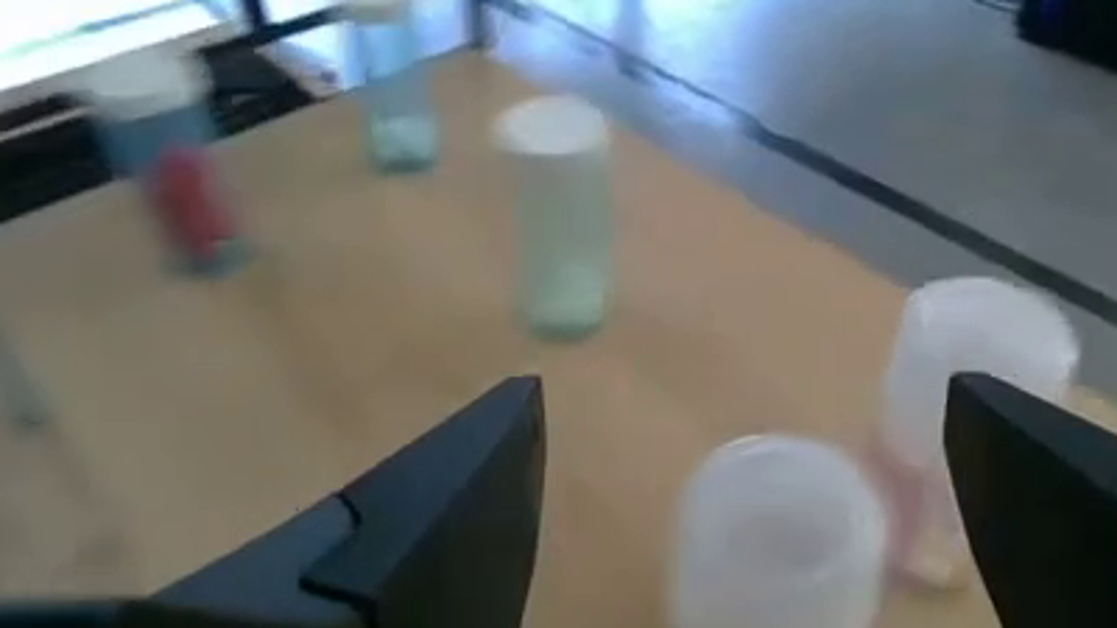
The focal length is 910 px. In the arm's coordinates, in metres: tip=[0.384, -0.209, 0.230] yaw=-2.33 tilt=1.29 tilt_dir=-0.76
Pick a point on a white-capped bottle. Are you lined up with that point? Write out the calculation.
White-capped bottle: at (772, 562)
Where the gripper would land if it went straight down: (747, 590)
Offset right in the picture ≈ 0.003 m
Offset up in the picture ≈ 0.004 m
Picture right, in the arm's axes = (cos(yaw), sin(yaw)) = (cos(-2.33), sin(-2.33)) = (-0.688, -0.725)
Picture up, in the arm's axes = (-sin(yaw), cos(yaw)) = (0.725, -0.688)
Move = offset right × picture right + offset up × picture up = 0.003 × (-0.688, -0.725) + 0.004 × (0.725, -0.688) = (0.001, -0.005) m
Target = tip + move = (0.384, -0.209) + (0.001, -0.005) = (0.385, -0.214) m
Length of the move = √(0.001² + (-0.005)²) = 0.005 m
Lined up (within 0.02 m)? 0.005 < 0.02, so yes
